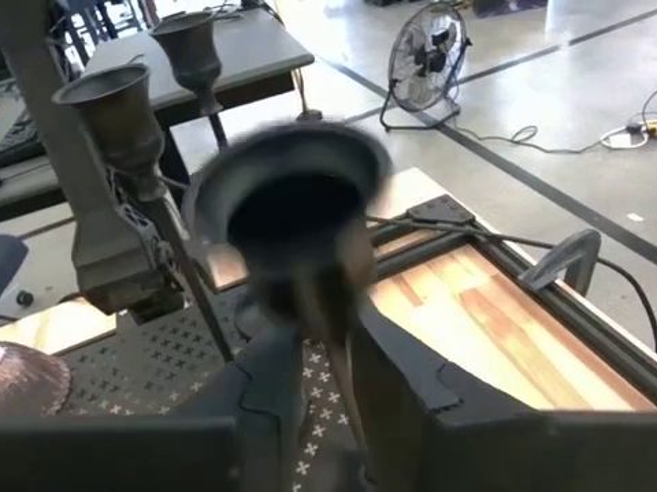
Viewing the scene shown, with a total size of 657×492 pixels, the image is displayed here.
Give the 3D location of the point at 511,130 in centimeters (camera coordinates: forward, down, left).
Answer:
(235.0, -59.0, -92.4)

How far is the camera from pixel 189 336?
0.382 m

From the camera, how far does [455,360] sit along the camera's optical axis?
43.3cm

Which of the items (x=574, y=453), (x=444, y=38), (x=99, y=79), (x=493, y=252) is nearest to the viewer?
(x=574, y=453)

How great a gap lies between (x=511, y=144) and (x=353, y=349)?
238.4cm

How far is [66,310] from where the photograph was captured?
1.847 feet

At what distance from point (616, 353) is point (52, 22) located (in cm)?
54.3

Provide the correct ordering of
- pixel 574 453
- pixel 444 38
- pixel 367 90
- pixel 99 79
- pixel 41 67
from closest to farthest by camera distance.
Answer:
pixel 574 453, pixel 99 79, pixel 41 67, pixel 444 38, pixel 367 90

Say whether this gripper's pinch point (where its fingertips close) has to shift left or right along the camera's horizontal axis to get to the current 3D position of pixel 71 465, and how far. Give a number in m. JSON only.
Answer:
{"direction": "left", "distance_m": 0.020}

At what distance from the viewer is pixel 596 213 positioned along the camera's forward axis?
5.897ft

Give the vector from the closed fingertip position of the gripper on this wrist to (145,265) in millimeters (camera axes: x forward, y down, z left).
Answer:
(277, -1, 166)

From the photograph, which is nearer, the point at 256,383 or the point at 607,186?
the point at 256,383

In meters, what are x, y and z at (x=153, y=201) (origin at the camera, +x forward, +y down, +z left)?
(0.164, -0.017, 0.067)

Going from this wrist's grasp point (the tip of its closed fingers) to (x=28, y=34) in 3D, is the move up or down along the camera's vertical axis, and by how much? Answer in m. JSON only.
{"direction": "up", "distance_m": 0.183}

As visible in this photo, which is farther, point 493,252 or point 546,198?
point 546,198

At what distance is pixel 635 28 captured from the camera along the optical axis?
301.0 centimetres

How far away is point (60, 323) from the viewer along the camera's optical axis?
549 millimetres

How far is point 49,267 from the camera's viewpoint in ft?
6.746

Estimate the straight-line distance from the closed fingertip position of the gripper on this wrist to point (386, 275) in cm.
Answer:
42.1

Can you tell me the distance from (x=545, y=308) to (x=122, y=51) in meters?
1.036

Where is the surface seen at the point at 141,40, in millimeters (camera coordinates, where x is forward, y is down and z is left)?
(1058, -513, 465)

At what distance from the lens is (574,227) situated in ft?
5.767

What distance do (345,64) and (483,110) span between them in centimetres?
129.3

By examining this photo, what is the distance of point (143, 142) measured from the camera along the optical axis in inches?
5.64

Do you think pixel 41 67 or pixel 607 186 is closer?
pixel 41 67

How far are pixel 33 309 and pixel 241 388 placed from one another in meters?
2.205
